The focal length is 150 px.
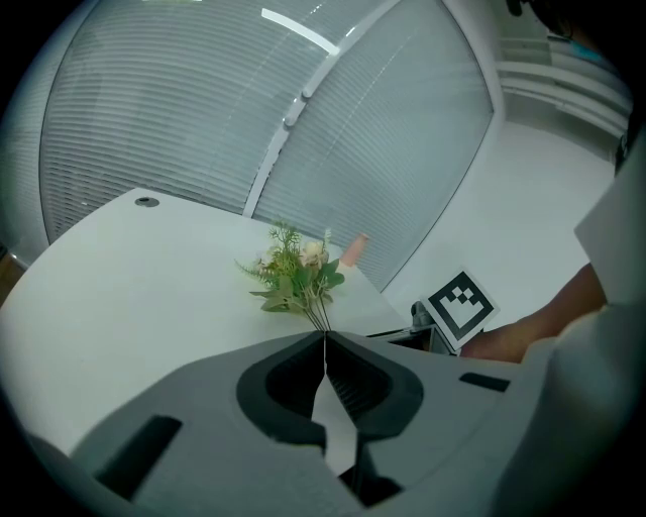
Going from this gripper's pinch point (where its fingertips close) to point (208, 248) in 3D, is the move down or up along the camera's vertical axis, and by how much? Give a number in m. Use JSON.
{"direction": "up", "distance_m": 0.071}

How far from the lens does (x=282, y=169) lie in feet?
1.48

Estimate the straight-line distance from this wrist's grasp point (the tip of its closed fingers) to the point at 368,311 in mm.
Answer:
314

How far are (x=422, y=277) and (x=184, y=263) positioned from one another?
3.898 ft

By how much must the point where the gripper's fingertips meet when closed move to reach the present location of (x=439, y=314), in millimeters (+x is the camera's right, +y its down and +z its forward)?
(106, 3, 13)

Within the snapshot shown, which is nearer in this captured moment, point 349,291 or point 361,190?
point 349,291

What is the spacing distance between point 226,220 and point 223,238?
9.7cm

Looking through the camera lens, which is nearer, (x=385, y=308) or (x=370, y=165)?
(x=385, y=308)

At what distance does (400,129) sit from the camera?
481 millimetres

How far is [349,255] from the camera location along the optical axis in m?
0.55

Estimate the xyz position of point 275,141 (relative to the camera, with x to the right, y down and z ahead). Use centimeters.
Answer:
(-14.6, -35.0, 38.5)

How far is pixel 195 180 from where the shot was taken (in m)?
0.36

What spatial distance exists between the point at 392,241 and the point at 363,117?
64.9 cm

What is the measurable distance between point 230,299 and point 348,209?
1.842 feet

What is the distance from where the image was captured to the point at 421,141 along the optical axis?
53.6 cm

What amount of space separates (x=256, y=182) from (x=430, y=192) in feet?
2.93

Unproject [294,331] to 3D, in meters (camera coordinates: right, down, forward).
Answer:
(-0.047, 0.119, 0.228)

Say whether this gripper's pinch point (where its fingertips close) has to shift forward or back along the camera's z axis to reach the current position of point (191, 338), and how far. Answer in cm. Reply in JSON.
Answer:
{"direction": "forward", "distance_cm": 2.3}

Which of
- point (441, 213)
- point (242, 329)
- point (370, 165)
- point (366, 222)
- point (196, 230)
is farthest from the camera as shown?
point (441, 213)

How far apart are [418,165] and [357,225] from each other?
0.44m

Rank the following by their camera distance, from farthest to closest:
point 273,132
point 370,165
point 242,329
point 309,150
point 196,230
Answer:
point 370,165 > point 309,150 > point 273,132 > point 196,230 > point 242,329

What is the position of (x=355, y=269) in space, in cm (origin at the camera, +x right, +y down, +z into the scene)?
(12.5, 4.5, 57.7)

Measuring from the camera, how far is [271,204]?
0.51 meters

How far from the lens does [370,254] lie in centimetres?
85.4

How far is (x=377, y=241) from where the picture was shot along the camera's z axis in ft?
2.65

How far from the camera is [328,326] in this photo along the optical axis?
27.5cm

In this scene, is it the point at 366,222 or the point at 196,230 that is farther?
the point at 366,222
